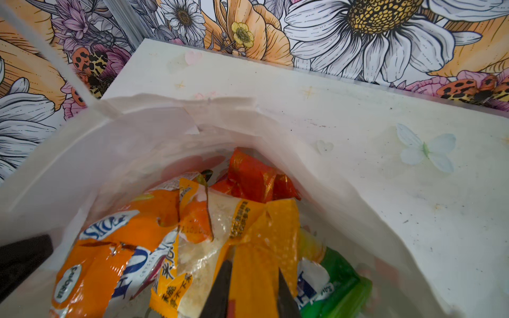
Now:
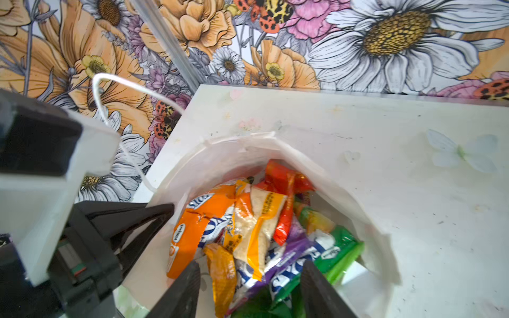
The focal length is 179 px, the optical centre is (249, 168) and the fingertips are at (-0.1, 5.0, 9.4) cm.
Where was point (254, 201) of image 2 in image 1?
[216, 216]
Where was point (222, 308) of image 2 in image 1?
out of view
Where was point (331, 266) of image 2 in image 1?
[323, 315]
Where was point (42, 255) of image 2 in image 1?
out of view
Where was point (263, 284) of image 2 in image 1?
out of view
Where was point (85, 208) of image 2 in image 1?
out of view
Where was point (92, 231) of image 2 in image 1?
out of view
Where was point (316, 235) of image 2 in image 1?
[302, 269]
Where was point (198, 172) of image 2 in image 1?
[107, 167]
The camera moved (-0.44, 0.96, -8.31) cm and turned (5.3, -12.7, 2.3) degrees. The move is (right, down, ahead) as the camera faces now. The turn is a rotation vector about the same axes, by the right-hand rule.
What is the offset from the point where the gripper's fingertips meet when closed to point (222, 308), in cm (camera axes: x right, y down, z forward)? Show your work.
Same point in image 1: out of view, so can't triangulate
Depth by eye ≈ 18.8 cm
Right of the camera ≈ -2.8 cm
Down from the camera ≈ 13.8 cm
Offset = (right, down, depth) − fingertips = (-2.8, 13.8, 18.8) − (-0.1, 5.0, 9.4) = (-2.7, 8.8, 9.4) cm
Between the fingers? no
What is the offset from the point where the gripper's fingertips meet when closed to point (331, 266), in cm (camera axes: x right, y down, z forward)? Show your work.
Same point in image 1: (323, 315)
Lens distortion: small
Corrected for the turn = (323, 315) rotated by (-5.3, 12.7, -2.3) degrees = (394, 365)
Shift in y = 365 − 266 = 99 px
Pixels from centre = 365 − 168 = 197 px
Depth = (focal length × move down − pixels from centre × move ahead) / shift = (179 × 0.96 − 197 × (-8.31)) / 99 = (171.84 − (-1637.07)) / 99 = 1808.91 / 99 = 18.3 cm
Right of the camera ≈ 8.4 cm
Down from the camera ≈ 9.4 cm
Offset = (right, down, depth) − fingertips = (8.4, 9.4, 18.3) − (-0.1, 5.0, 9.4) = (8.5, 4.4, 8.9) cm
Between the fingers? no
